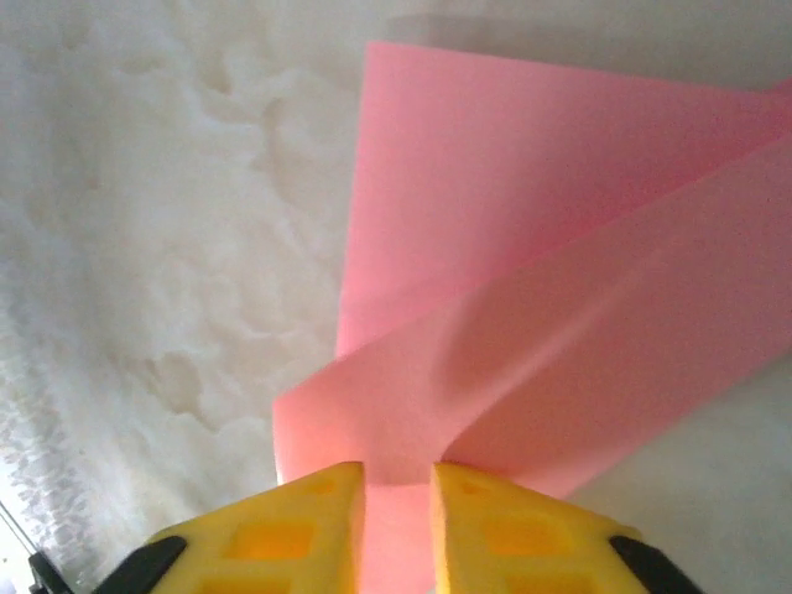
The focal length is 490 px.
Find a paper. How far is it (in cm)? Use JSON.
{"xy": [553, 293], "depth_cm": 7.6}
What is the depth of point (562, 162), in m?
0.071
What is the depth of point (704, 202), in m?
0.062
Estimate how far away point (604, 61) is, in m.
0.065
